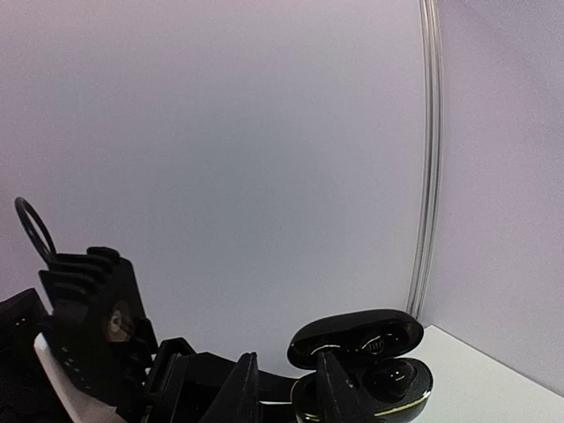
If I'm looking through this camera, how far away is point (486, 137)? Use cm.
The camera is 51.1 centimetres from point (486, 137).

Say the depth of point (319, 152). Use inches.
It's roughly 20.0 inches from the lens.

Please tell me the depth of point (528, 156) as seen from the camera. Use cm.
I'd estimate 43.4 centimetres.

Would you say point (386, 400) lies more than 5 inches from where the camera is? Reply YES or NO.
NO.

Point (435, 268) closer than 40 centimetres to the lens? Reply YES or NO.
NO.

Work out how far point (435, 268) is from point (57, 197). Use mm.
Around 785 millimetres, point to point.

